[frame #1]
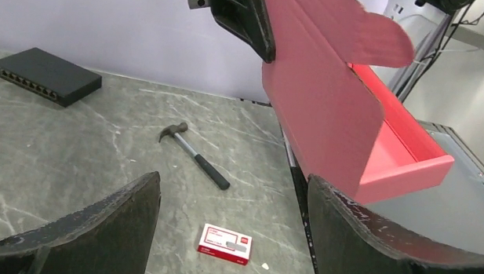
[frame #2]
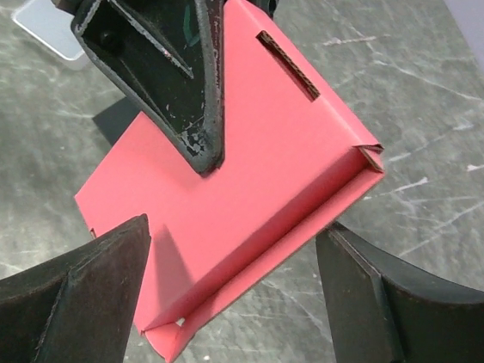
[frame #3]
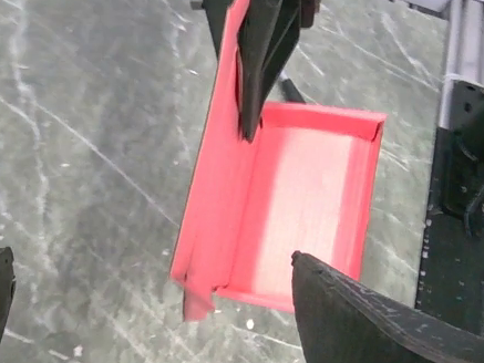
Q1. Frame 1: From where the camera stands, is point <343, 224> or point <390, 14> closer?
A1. point <343, 224>

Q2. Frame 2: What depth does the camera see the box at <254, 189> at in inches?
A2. 5.3

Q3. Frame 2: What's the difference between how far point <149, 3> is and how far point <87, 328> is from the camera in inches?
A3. 2.5

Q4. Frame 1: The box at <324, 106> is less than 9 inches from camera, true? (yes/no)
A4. yes

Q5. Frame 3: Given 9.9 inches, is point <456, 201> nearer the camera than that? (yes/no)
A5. no

